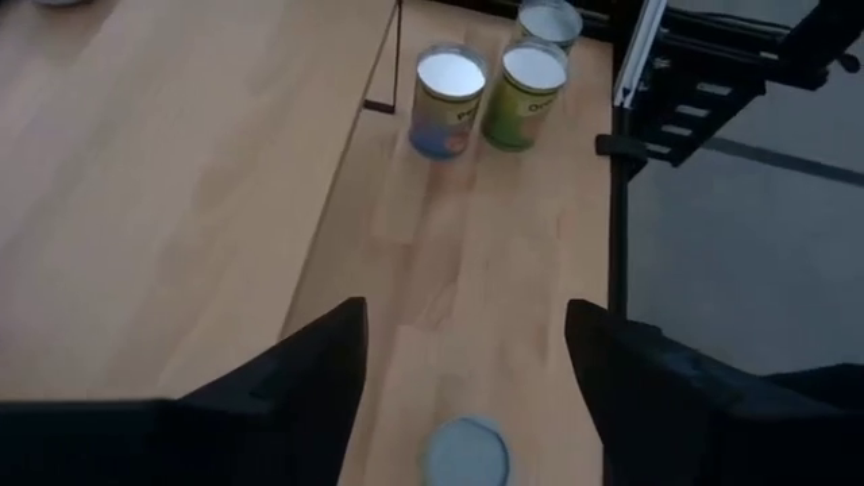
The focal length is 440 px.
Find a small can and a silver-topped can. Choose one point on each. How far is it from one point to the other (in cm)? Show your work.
Small can: pixel (451, 66), depth ≈ 40.6 cm
Silver-topped can: pixel (544, 22), depth ≈ 45.0 cm
Difference in the image plane ≈ 11.8 cm
Depth difference = 45.0 - 40.6 = 4.4 cm
Straight-line distance = √(difference in the image plane² + depth difference²) = √(11.8² + 4.4²) = 12.6 cm
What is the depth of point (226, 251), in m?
0.256
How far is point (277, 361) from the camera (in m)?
0.071
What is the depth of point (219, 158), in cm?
27.9
